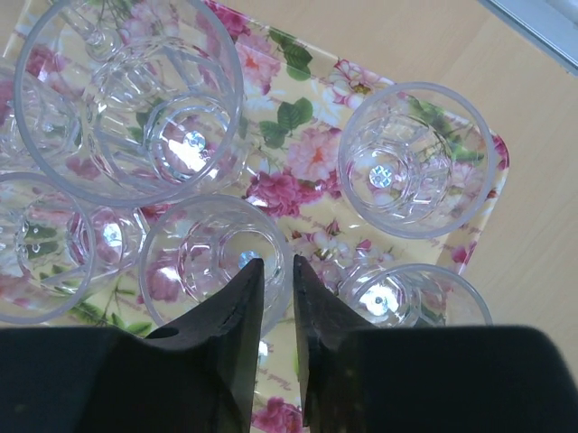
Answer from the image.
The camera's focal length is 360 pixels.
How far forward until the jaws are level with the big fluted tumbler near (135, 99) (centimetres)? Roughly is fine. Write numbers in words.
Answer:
twelve centimetres
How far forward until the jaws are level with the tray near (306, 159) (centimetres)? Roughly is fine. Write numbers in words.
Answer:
eight centimetres
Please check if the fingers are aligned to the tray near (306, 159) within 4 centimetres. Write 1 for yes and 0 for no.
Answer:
1
